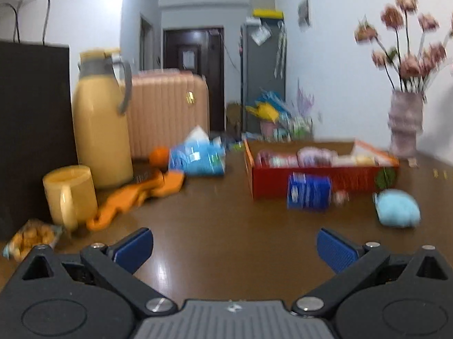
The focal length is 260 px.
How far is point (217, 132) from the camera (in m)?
5.115
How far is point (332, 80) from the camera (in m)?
1.844
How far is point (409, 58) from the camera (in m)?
0.571
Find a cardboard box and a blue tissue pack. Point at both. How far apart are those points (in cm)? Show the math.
Cardboard box: at (268, 183), depth ≈ 47.9 cm
Blue tissue pack: at (308, 191), depth ≈ 43.7 cm
Gap in the image plane ≈ 6.8 cm
Depth gap = 47.9 - 43.7 = 4.2 cm
Straight-line distance = √(gap in the image plane² + depth gap²) = √(6.8² + 4.2²) = 8.0 cm
